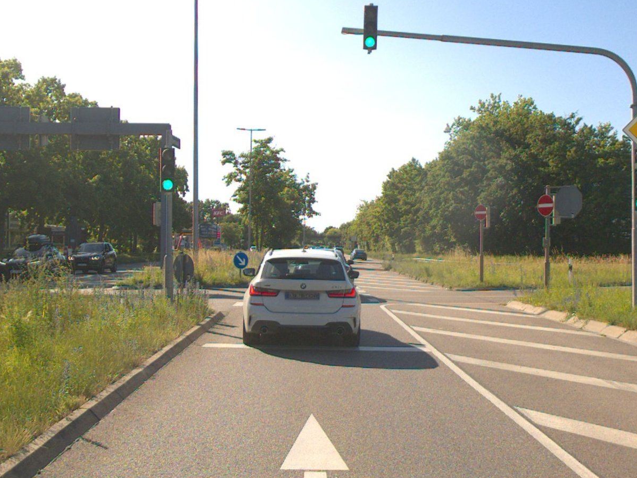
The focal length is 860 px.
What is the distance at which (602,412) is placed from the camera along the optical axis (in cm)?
816

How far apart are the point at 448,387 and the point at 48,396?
433cm

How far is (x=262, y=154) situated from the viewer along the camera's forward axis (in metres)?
75.7

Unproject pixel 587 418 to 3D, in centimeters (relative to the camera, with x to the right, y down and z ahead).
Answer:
(247, 157, 789)

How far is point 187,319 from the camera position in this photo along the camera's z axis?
15.0 m

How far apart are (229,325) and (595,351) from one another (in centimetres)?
673

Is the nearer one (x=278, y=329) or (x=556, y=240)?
(x=278, y=329)

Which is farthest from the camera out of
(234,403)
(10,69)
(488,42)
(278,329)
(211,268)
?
(10,69)

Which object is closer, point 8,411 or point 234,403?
point 8,411

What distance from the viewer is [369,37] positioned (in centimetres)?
1675

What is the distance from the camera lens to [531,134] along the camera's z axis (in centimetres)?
7599

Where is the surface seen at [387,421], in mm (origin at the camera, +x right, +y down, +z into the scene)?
(615, 1544, 7636)

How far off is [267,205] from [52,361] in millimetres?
66392

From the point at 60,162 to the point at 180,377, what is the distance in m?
69.7

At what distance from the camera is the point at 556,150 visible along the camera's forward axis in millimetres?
73232

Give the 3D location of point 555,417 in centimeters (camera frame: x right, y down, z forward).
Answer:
(218, 156, 789)

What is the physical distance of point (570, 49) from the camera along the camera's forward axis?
17.3 metres

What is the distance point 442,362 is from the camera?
11.5 metres

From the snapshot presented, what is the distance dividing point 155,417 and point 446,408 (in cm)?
273

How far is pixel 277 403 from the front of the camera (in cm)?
838

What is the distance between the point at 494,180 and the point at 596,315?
6208 centimetres

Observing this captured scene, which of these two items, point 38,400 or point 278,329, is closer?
point 38,400

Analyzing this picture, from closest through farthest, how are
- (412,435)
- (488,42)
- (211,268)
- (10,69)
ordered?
(412,435) < (488,42) < (211,268) < (10,69)
